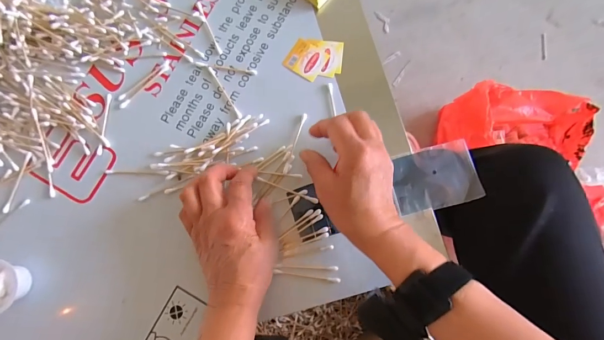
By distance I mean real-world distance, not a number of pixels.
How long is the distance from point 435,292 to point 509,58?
84.8 centimetres

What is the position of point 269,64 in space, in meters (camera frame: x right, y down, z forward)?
(-0.039, -0.124, 0.391)

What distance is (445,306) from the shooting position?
0.245 meters

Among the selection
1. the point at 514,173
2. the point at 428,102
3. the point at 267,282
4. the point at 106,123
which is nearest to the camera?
the point at 267,282

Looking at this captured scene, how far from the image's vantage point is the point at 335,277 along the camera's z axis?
350 millimetres

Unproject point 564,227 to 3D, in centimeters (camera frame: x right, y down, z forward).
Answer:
(24.4, 5.4, 30.8)

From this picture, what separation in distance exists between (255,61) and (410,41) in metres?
0.639

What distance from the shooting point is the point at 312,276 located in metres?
0.353

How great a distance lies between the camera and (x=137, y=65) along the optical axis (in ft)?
1.302

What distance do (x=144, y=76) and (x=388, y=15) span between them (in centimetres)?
71.8

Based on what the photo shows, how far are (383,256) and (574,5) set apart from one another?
1.009 metres

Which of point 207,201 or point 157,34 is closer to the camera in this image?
point 207,201

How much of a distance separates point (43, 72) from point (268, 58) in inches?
10.42

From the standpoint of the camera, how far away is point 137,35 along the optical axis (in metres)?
0.396

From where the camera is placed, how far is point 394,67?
864mm

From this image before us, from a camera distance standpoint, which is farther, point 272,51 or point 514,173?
point 272,51

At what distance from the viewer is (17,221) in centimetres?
37.4

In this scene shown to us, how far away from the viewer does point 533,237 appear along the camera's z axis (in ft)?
1.009

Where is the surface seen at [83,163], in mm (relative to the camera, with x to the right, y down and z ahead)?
(-250, -7, 379)

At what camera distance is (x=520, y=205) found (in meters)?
0.328

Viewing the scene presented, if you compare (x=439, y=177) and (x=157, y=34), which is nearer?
(x=439, y=177)

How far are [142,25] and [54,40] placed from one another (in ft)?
0.324

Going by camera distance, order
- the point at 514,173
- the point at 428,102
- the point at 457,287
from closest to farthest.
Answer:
1. the point at 457,287
2. the point at 514,173
3. the point at 428,102
